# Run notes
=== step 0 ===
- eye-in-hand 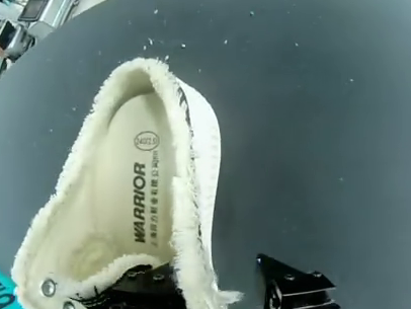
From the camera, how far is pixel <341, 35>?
It's 12.6cm away.
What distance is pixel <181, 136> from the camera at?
Close to 8.8cm.
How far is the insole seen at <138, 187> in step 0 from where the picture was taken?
Around 10.9cm.
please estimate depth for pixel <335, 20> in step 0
I'd say 12.8cm.
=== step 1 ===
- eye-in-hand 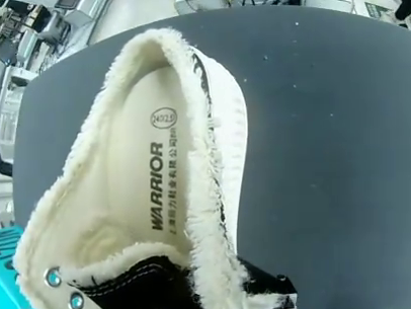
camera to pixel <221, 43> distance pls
I'd say 23.1cm.
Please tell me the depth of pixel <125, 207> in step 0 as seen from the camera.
Maybe 11.0cm.
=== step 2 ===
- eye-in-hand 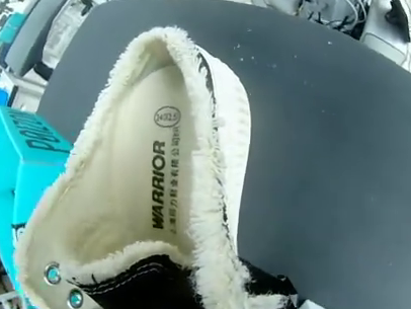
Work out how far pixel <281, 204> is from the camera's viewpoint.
24.5cm from the camera.
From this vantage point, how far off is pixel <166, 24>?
Roughly 35.9cm from the viewpoint.
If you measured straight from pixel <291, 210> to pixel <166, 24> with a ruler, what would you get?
I get 38.9cm.
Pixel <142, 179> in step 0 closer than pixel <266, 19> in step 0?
yes
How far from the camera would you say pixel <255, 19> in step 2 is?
Roughly 29.6cm.
